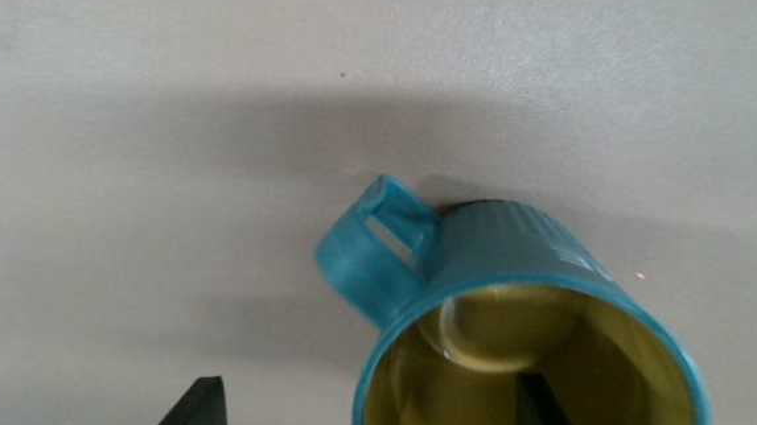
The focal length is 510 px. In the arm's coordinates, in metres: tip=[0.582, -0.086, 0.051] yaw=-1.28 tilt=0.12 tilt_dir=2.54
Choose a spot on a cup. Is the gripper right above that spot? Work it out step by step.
Cup: at (507, 342)
Going straight down, the gripper lands at: (371, 384)
Error right in the image: about 0.049 m
Error up in the image: about -0.007 m (measured in the arm's xy plane; from this camera angle, the point appears above the landing spot)
Image right, in the arm's axes = (cos(yaw), sin(yaw)) = (cos(-1.28), sin(-1.28)) = (0.287, -0.958)
Image up, in the arm's axes = (-sin(yaw), cos(yaw)) = (0.958, 0.287)
Move = error right * image right + error up * image up = 0.049 * (0.287, -0.958) + (-0.007) * (0.958, 0.287) = (0.007, -0.049) m
Goal = tip + move = (0.582, -0.086) + (0.007, -0.049) = (0.589, -0.135) m
Distance to move = sqrt(0.007^2 + (-0.049)^2) = 0.049 m
Lined up (within 0.02 m)? 0.049 >= 0.02, so no
